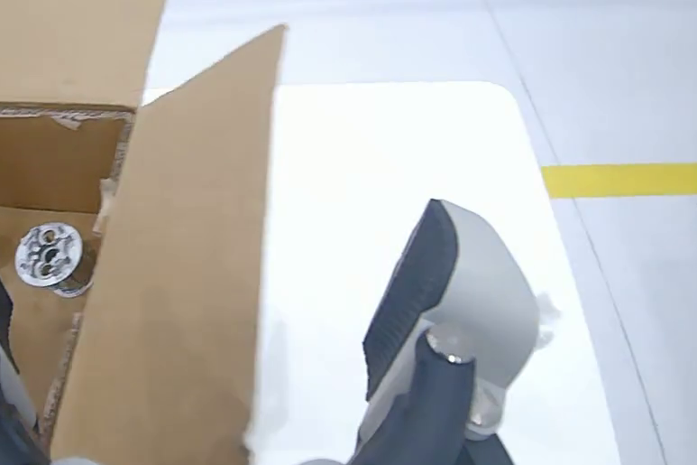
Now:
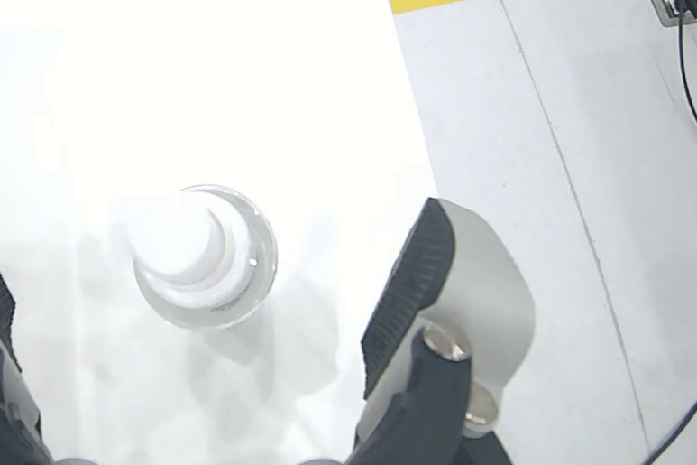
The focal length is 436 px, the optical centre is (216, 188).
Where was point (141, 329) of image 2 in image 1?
hidden
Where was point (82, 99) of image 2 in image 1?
[378, 233]
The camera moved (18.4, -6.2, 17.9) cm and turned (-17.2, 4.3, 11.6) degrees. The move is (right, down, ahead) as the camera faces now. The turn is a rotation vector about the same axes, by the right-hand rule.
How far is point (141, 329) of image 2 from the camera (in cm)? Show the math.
Same point in image 1: hidden, so can't triangulate
Estimated depth ≈ 20.2 cm
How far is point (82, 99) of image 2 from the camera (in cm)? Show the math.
Same point in image 1: (378, 233)
Lens distortion: small
Without the rotation = (378, 233) rotated by (17.2, -4.3, -11.6) degrees = (338, 72)
Shift in x = 338 - 82 = 256 px
Pixels from centre = 338 - 216 = 122 px
Depth = (focal length · move right - pixels from centre · move ahead) / shift = (436 · 18.4 - 122 · 17.9) / 256 = (8022.4 - 2183.8) / 256 = 5838.6 / 256 = 22.8 cm
